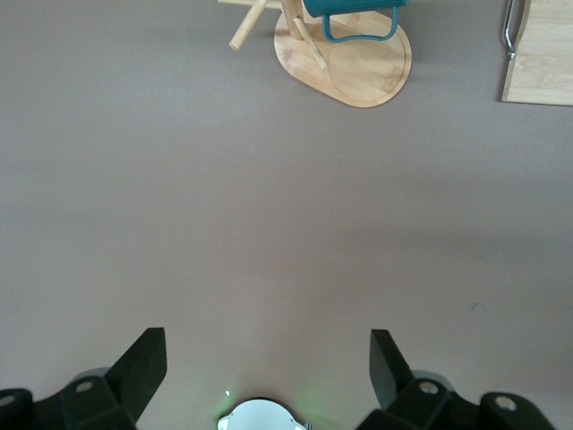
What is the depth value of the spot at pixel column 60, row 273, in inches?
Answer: About 26.8 in.
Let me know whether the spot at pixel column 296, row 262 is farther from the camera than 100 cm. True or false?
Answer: false
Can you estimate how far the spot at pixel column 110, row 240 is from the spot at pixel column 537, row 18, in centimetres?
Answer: approx 79.0 cm
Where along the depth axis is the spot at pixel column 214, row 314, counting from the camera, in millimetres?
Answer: 680 mm from the camera.
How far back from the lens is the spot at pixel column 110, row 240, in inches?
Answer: Roughly 25.8 in.
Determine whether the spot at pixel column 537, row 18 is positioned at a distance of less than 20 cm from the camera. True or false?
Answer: false
